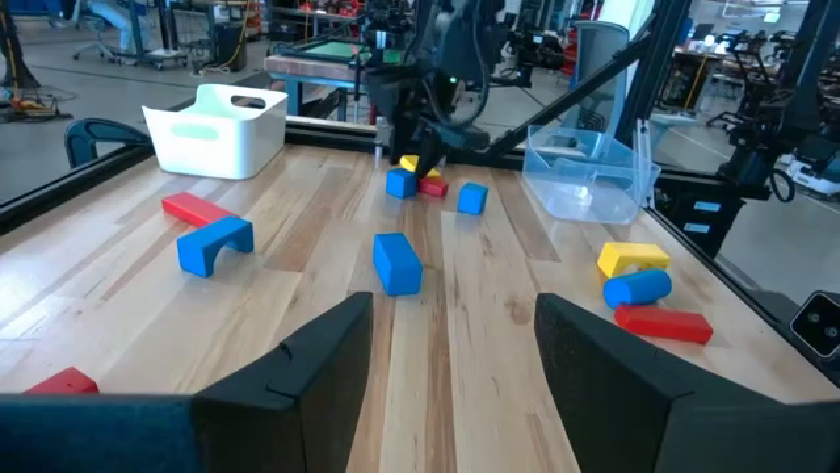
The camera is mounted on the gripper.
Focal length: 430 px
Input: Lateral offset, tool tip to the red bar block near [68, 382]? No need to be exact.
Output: left: 21 cm
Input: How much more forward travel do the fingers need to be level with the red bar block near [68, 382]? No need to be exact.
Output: 10 cm
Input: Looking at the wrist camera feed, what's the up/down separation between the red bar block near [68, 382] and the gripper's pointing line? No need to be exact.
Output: down: 10 cm
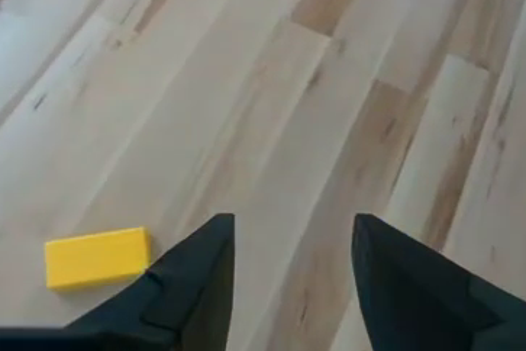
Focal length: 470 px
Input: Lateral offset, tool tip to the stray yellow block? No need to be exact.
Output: left: 11 cm
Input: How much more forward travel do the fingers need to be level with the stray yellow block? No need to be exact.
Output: 15 cm
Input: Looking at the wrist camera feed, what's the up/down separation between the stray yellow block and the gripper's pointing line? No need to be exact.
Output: down: 10 cm
